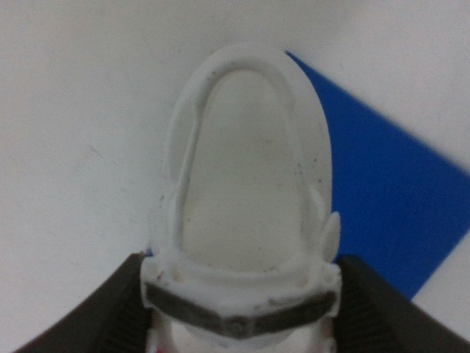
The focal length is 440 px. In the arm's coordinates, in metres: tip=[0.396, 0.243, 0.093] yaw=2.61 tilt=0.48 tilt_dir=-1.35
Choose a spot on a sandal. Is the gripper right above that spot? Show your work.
Sandal: at (238, 212)
Going straight down, the gripper lands at: (239, 293)
Error right in the image ≈ -0.010 m
Error up in the image ≈ 0.019 m
Image right, in the arm's axes = (cos(yaw), sin(yaw)) = (cos(2.61), sin(2.61)) = (-0.862, 0.507)
Image up, in the arm's axes = (-sin(yaw), cos(yaw)) = (-0.507, -0.862)
Move = error right × image right + error up × image up = -0.010 × (-0.862, 0.507) + 0.019 × (-0.507, -0.862) = (-0.001, -0.021) m
New position = tip + move = (0.396, 0.243) + (-0.001, -0.021) = (0.395, 0.222) m
Length of the move = √((-0.001)² + (-0.021)²) = 0.021 m
Lined up (within 0.02 m)? 0.021 ≥ 0.02, so no
